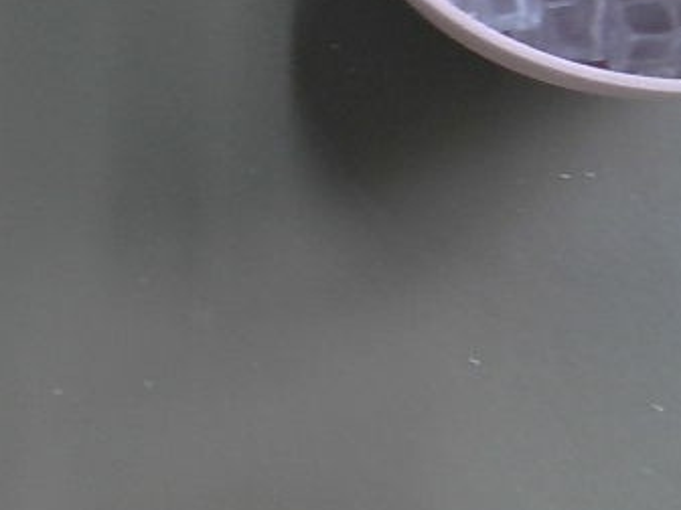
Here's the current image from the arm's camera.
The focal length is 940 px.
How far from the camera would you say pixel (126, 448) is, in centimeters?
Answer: Approx. 32.5 cm
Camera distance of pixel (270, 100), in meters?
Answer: Approx. 0.331 m
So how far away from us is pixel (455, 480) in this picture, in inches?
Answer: Approx. 12.6 in
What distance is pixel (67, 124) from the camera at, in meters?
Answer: Approx. 0.333 m
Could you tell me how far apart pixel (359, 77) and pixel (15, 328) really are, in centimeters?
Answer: Approx. 15.2 cm
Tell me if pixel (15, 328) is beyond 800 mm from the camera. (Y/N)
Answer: N
